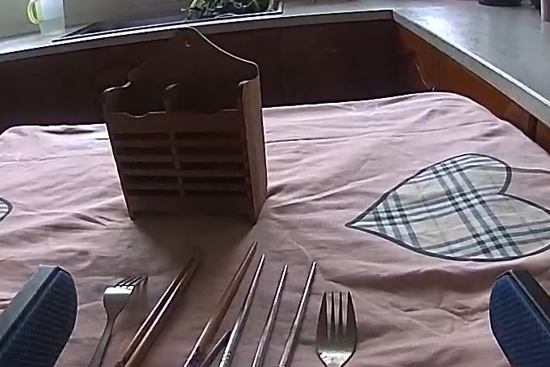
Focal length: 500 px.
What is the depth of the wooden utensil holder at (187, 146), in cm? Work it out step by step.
True span ≈ 19.2 cm
Edges: (176, 28), (189, 214)
Span in the image = √((189 - 176)² + (214 - 28)²) = 186 px
Distance from the camera = focal length · true span / span in the image = 500 · 19.2 / 186 = 51.6 cm
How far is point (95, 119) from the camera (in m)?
1.632
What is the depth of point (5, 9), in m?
2.049
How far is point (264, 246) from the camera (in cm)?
44.1
